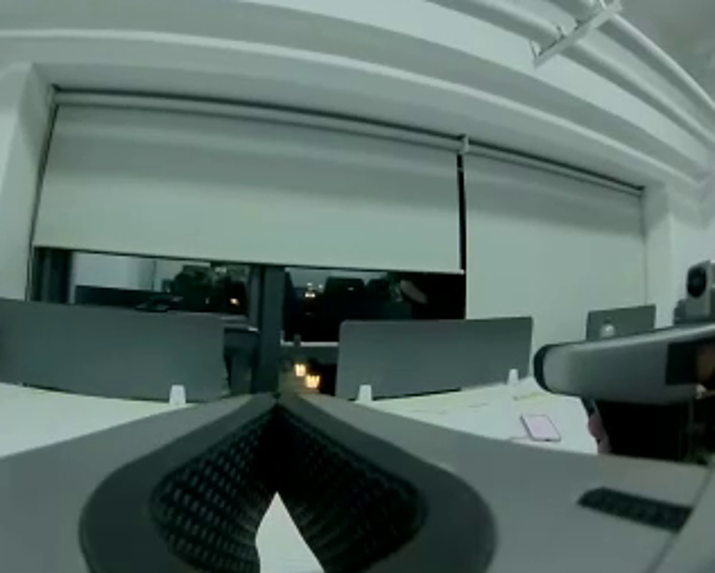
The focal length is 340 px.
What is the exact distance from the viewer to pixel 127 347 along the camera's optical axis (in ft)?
2.558

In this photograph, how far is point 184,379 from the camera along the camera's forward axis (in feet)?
2.768

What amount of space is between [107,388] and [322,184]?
1.011 metres

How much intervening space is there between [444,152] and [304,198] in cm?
69.9

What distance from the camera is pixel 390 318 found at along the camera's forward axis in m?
1.447

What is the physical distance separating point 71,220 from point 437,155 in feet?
5.004

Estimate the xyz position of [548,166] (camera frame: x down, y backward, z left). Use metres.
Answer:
(-0.595, -1.704, -1.037)

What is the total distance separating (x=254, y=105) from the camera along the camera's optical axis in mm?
1118

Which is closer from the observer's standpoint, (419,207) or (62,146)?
(62,146)

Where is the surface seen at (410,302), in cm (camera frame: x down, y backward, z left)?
(6.8, -148.2, -22.5)

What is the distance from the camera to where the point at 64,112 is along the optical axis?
2.852 ft

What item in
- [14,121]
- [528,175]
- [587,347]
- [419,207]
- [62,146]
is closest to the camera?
[587,347]

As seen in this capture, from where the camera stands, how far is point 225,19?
86.1cm

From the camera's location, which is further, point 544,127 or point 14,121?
point 544,127

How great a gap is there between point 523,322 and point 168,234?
4.389 ft

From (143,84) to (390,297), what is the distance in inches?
50.04

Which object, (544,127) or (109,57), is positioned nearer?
(109,57)

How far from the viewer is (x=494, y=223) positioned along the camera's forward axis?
158.6cm

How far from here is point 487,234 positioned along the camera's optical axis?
5.150ft

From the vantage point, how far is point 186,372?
845 millimetres

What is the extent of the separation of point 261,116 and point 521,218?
131.1 cm

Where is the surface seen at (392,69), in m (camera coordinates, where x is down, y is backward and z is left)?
(-0.833, -1.186, -0.169)

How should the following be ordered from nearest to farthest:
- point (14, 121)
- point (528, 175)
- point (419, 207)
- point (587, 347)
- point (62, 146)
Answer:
point (587, 347), point (14, 121), point (62, 146), point (419, 207), point (528, 175)
